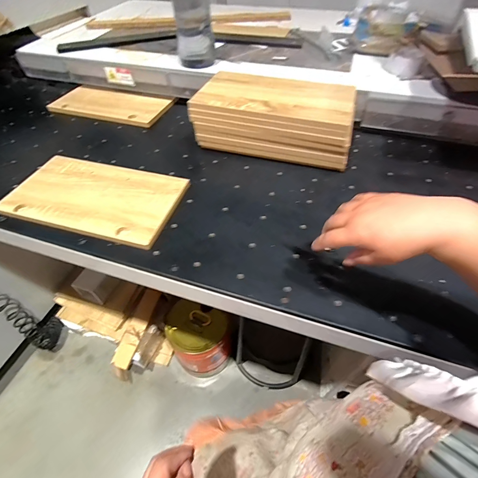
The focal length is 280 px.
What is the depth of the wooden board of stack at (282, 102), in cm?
66.6
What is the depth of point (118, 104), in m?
0.86
